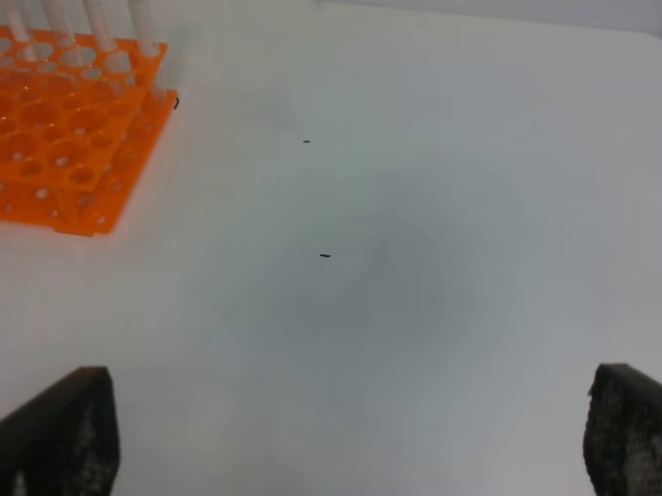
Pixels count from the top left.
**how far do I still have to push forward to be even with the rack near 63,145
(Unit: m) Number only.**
0.329

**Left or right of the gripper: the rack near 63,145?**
left

